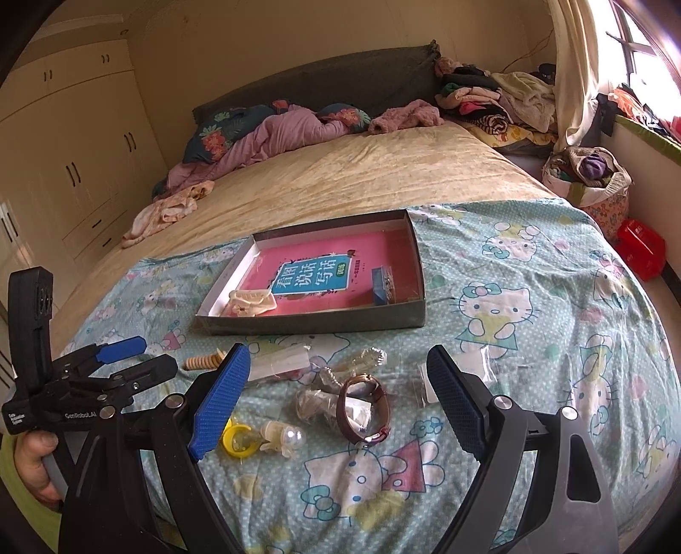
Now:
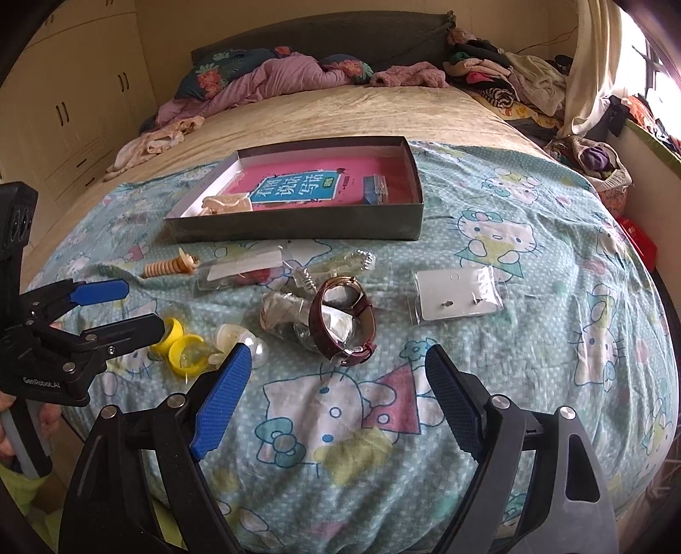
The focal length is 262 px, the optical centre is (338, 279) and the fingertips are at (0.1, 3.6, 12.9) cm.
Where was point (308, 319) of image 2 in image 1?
[335, 413]
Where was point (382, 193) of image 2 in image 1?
[389, 287]
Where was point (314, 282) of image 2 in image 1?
[337, 380]
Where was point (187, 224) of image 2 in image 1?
[219, 321]
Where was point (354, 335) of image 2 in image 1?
[373, 419]
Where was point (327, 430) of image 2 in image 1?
[356, 493]
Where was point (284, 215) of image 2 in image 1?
[306, 317]
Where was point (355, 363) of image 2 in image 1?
[375, 443]
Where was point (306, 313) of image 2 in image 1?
[333, 408]
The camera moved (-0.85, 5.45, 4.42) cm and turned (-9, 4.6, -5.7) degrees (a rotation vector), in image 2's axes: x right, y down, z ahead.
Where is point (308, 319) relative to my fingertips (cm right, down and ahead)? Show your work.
In image 1: (335, 413)
Lens distortion: too large to triangulate
Estimated depth ≈ 18.1 cm
Right of the camera = (x − centre x) × depth ÷ focal length = (308 − 338) × 18.1 ÷ 262 = -2.1 cm
Down from the camera = (y − centre y) × depth ÷ focal length = (319 − 279) × 18.1 ÷ 262 = 2.8 cm
From the fingertips = (right, down, depth) − fingertips = (-2.1, 2.8, 18.1) − (0.1, 3.6, 12.9) = (-2.2, -0.8, 5.2) cm
Between the fingers? no
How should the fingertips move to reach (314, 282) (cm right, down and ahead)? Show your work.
In image 1: (337, 380)
Lens distortion: too large to triangulate
Estimated depth ≈ 20.4 cm
Right of the camera = (x − centre x) × depth ÷ focal length = (314 − 338) × 20.4 ÷ 262 = -1.9 cm
Down from the camera = (y − centre y) × depth ÷ focal length = (282 − 279) × 20.4 ÷ 262 = 0.2 cm
From the fingertips = (right, down, depth) − fingertips = (-1.9, 0.2, 20.4) − (0.1, 3.6, 12.9) = (-2.0, -3.4, 7.5) cm
Between the fingers? no
